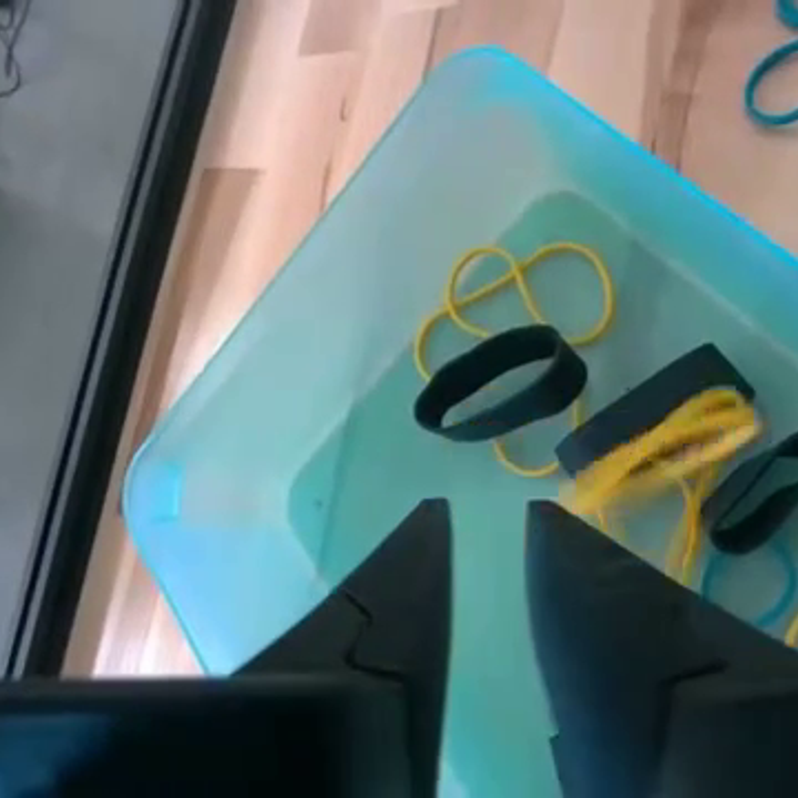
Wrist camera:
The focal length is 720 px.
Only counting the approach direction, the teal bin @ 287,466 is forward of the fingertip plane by 16.3 centimetres.
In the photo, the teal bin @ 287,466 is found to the left of the gripper.
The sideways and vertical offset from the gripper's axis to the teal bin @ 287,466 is 6.5 centimetres to the left and 6.5 centimetres down.
